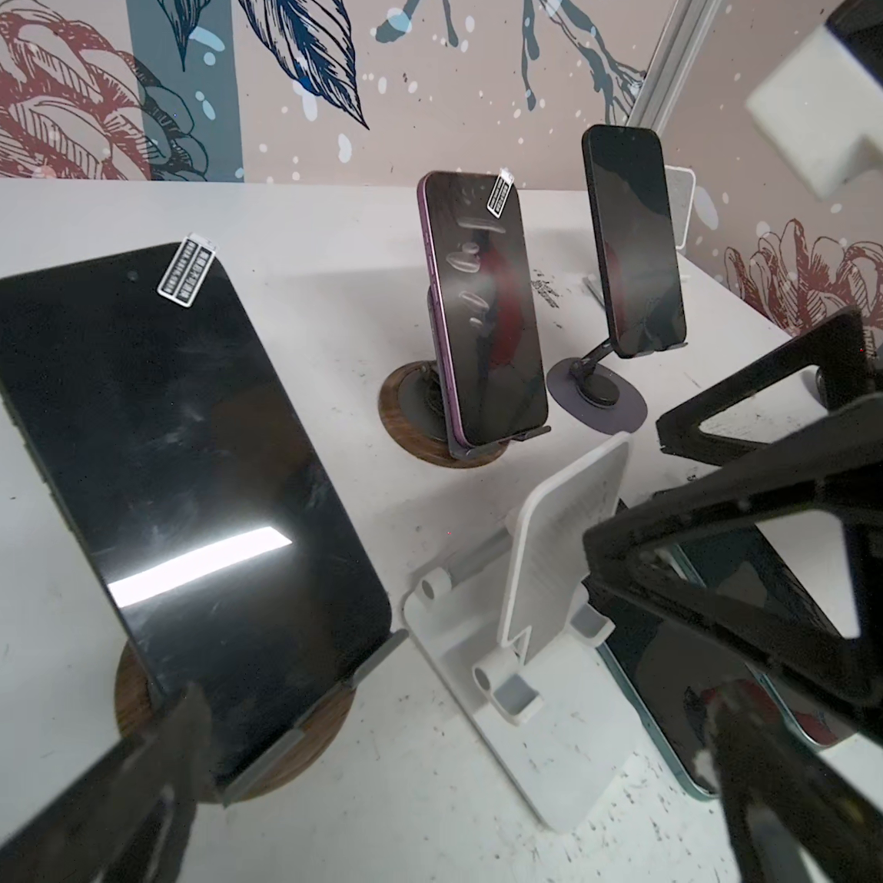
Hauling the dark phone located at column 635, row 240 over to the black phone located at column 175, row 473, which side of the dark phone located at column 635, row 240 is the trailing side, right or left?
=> right
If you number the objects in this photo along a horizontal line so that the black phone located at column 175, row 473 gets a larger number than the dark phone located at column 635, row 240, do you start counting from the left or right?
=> right
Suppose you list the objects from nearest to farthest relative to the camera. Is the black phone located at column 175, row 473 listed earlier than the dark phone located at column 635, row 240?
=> yes
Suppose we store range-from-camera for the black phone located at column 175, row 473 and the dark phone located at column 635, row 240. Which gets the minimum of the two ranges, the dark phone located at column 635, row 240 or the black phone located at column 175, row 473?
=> the black phone
